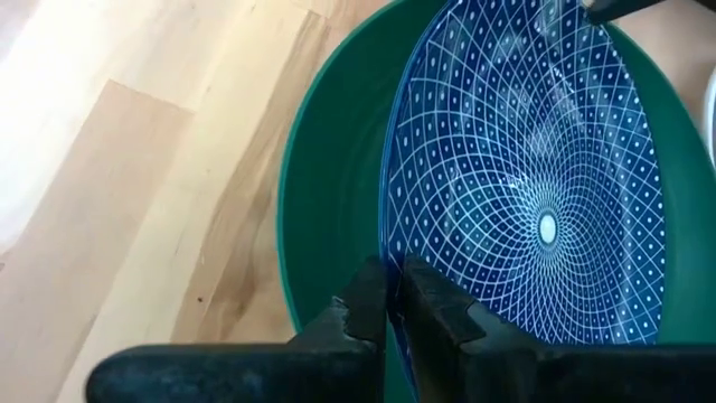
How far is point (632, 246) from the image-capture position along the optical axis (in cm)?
19.8

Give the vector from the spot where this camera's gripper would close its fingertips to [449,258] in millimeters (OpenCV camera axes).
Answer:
(25, 2, 34)

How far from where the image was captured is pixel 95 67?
17.7 cm

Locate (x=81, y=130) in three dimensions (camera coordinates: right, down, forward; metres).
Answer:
(-0.134, -0.036, 0.172)

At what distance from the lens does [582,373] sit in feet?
0.116

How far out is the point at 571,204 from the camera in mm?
182

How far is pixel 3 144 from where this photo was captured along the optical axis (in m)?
0.164

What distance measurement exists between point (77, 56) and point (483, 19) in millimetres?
191

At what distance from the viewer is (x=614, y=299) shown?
0.190 m

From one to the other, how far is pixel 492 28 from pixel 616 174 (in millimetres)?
111

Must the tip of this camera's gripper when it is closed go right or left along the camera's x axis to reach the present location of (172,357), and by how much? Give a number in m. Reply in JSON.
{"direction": "left", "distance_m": 0.028}

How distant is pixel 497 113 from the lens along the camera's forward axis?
15.9 centimetres

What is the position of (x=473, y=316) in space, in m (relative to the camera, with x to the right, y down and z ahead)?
(0.021, 0.021, 0.067)

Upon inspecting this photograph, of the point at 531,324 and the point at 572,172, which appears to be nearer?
the point at 531,324

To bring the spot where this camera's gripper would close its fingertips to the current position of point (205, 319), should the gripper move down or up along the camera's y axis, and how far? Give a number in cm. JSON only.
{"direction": "down", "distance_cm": 3.6}

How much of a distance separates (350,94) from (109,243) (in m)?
0.133

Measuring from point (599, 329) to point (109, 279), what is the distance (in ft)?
0.783

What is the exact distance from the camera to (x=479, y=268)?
152mm

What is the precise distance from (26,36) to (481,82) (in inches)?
8.43

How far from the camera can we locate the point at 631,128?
19.4 cm

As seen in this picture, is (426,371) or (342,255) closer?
(426,371)

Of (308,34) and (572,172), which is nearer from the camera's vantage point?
(572,172)

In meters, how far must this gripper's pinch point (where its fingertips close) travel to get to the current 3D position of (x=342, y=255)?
0.068

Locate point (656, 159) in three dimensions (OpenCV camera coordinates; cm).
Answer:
(16.3, -2.5, 19.8)

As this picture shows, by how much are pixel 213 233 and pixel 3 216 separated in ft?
0.292

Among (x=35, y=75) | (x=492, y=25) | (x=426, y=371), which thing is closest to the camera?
(x=426, y=371)

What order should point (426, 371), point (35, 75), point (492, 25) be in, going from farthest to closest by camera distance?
1. point (35, 75)
2. point (492, 25)
3. point (426, 371)
